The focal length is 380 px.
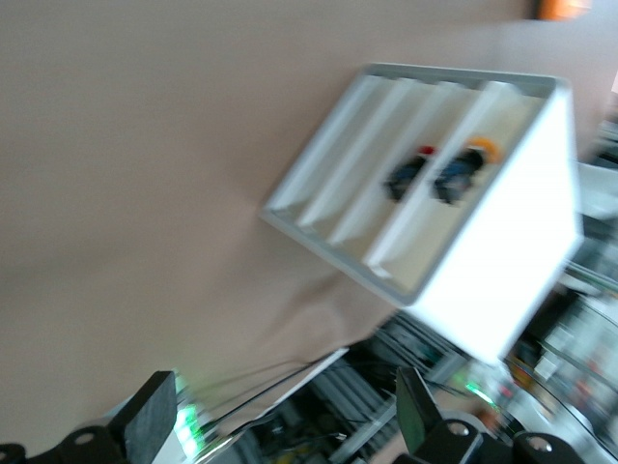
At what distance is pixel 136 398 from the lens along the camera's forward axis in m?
0.13

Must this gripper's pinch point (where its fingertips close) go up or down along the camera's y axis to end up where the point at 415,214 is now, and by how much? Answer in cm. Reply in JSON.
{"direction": "up", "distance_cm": 8.7}

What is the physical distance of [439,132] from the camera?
1.586 ft

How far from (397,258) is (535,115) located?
0.20 m

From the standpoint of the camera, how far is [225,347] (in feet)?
2.10

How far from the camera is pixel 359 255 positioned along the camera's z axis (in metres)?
0.44

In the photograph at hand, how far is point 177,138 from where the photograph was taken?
44.9cm

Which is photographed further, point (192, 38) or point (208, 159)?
point (208, 159)

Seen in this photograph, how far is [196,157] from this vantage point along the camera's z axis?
18.61 inches

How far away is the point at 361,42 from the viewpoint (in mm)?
549

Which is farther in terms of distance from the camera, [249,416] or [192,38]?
[249,416]

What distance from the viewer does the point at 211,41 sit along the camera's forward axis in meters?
0.43

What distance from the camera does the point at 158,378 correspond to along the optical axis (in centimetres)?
14.0

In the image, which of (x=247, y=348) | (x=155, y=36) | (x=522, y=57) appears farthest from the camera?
(x=522, y=57)

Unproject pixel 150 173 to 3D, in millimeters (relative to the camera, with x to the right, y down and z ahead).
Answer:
(-194, -75, 447)

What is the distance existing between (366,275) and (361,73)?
1.073 ft

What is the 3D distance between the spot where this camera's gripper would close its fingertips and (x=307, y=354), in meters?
0.65

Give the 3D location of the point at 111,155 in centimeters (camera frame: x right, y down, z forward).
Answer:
(-22.3, -9.0, 41.4)

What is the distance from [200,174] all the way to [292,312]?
0.33m

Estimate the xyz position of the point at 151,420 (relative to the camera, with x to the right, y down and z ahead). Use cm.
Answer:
(-5.5, 6.3, 12.7)

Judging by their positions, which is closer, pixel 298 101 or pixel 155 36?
pixel 155 36

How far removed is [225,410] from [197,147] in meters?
0.50

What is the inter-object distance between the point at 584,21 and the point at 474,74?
74.5 cm

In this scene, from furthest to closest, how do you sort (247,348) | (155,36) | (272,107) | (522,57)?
(522,57) → (247,348) → (272,107) → (155,36)

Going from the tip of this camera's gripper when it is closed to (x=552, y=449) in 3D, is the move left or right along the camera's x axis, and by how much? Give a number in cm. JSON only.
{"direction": "right", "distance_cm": 7.0}

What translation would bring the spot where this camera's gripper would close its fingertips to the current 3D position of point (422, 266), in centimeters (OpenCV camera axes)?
(12.6, -3.1, 22.8)
